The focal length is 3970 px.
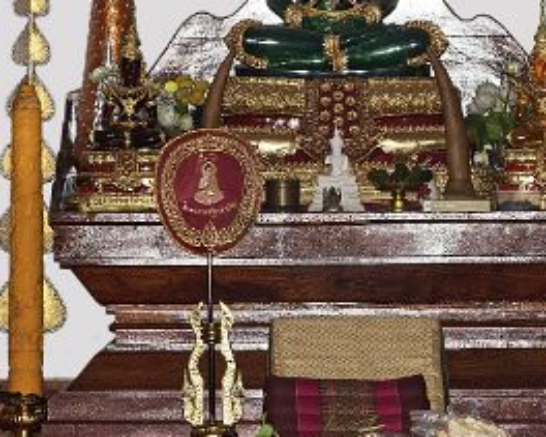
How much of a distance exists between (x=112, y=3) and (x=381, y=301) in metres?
1.70

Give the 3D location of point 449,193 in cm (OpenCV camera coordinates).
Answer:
(50, -7, 1116)

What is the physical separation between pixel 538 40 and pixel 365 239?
3.75 feet

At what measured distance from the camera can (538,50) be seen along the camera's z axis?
11.7m

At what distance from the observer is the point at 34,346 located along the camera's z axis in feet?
36.3

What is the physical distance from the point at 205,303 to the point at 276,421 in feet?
8.41

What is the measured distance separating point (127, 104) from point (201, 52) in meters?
1.38

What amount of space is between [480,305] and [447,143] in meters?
0.62

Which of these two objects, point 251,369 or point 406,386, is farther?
point 251,369

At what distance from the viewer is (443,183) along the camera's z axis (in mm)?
11568

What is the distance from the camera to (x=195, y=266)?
11.0 meters

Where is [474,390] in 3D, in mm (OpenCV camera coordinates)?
(544, 464, 10713)

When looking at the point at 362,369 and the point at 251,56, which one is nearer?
the point at 362,369

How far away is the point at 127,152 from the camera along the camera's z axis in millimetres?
11261

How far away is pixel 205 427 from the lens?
10099 millimetres

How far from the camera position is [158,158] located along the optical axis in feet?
35.9

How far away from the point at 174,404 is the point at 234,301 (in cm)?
48

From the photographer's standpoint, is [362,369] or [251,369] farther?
[251,369]

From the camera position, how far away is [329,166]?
456 inches

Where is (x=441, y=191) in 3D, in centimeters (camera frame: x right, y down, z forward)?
(48, -8, 1132)

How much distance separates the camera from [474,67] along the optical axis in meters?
12.8
